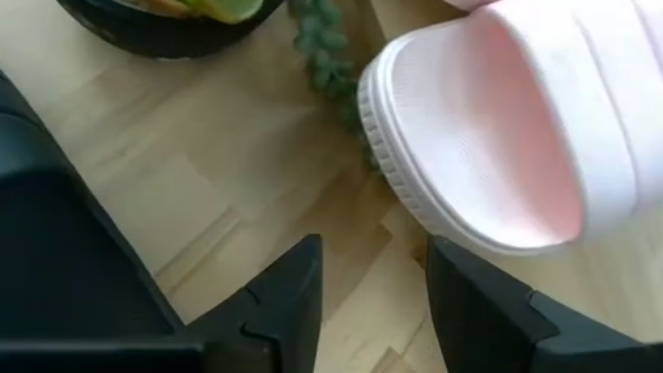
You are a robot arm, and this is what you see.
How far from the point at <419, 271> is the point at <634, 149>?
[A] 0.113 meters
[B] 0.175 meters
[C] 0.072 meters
A

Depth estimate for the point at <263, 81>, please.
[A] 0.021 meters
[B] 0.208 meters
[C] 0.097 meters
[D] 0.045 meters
B

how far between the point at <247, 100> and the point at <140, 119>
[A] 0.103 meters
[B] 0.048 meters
B

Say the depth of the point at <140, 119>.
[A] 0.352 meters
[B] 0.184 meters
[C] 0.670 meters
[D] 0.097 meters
B

